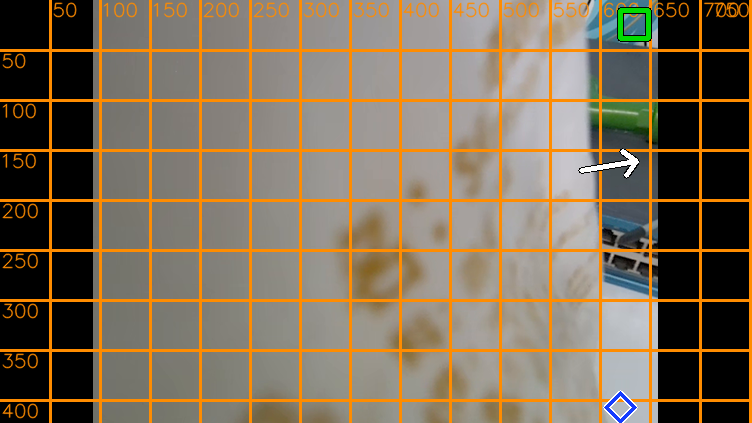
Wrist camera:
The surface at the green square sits 15 in from the camera.
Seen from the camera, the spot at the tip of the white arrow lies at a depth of 9 in.
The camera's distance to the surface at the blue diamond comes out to 6 in.
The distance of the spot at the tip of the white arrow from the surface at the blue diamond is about 6 in.
